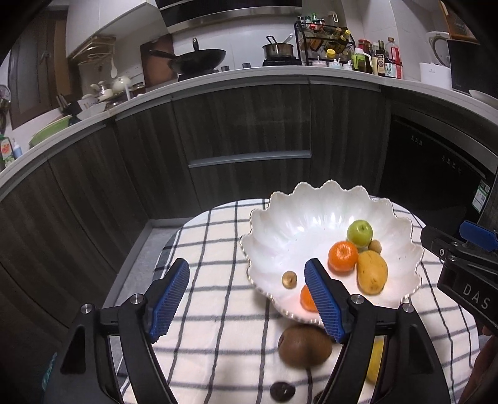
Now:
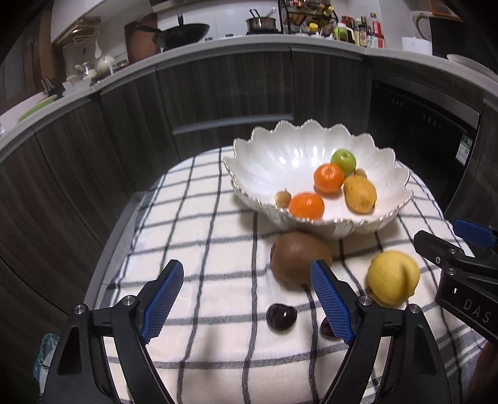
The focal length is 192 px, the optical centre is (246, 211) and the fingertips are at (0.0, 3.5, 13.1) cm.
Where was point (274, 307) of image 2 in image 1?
[277, 385]
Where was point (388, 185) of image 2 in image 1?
[401, 259]
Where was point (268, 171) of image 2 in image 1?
[284, 242]
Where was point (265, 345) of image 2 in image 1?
out of view
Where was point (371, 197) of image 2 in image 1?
[381, 280]
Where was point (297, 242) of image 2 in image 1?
[302, 340]
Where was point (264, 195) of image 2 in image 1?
[278, 272]
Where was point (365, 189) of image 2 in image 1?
[376, 272]
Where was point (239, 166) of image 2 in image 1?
[254, 239]
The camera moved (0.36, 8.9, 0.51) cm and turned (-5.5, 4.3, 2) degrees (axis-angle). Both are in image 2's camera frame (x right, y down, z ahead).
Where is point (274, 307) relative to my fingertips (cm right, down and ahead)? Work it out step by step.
In image 1: (277, 385)
Lens distortion: too large to triangulate
Depth ≈ 15.7 cm
Right of the camera ≈ 2.5 cm
Down from the camera ≈ 8.8 cm
From the fingertips = (right, down, depth) − fingertips = (2.5, 8.8, 15.7) − (0.0, 3.5, 13.1) = (2.5, 5.3, 2.6) cm
If I closed now, would that point be between the fingertips? no
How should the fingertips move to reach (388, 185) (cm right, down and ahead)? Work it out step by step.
In image 1: (401, 259)
Lens distortion: too large to triangulate
Depth ≈ 24.7 cm
Right of the camera ≈ 23.0 cm
Down from the camera ≈ -4.3 cm
From the fingertips = (right, down, depth) − fingertips = (23.0, -4.3, 24.7) − (0.0, 3.5, 13.1) = (23.0, -7.8, 11.6) cm
If I closed now, would that point be between the fingertips? no
